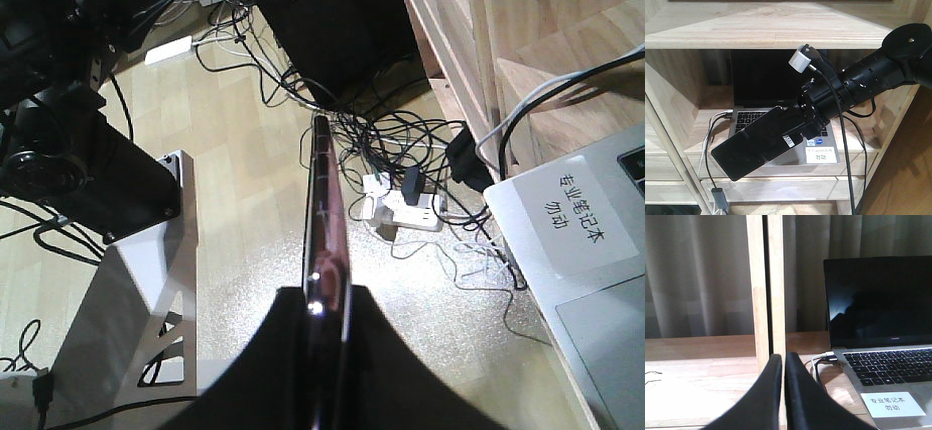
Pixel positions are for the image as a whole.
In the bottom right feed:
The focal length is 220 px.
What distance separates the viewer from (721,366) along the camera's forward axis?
0.47 metres

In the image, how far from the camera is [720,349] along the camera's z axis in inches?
21.39

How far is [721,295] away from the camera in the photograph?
644 mm

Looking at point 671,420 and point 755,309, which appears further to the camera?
point 671,420

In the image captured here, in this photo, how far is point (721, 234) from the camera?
0.60 metres

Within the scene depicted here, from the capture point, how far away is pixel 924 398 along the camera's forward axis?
0.35m

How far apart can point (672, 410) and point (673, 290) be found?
375mm

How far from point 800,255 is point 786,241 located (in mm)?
54

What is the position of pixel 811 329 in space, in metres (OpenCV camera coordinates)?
(0.083, 0.049, 0.679)

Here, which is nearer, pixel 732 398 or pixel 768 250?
pixel 768 250

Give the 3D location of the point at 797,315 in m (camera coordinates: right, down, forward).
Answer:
(0.040, 0.008, 0.669)

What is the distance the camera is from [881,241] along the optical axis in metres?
0.62

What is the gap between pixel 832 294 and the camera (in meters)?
0.51

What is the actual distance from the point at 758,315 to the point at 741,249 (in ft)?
1.32

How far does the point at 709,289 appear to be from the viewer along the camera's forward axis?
2.078 feet

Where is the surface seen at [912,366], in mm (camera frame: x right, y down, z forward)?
(245, 101, 428)

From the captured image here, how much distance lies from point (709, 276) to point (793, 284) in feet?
0.77

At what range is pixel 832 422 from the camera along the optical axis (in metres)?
0.06

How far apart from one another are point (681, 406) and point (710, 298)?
34.5 centimetres

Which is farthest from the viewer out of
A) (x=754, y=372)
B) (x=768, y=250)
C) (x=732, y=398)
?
(x=754, y=372)

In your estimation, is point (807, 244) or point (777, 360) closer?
point (777, 360)

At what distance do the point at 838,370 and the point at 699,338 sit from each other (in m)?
0.39

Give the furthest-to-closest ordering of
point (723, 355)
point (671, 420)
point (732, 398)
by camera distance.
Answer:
point (723, 355) → point (732, 398) → point (671, 420)
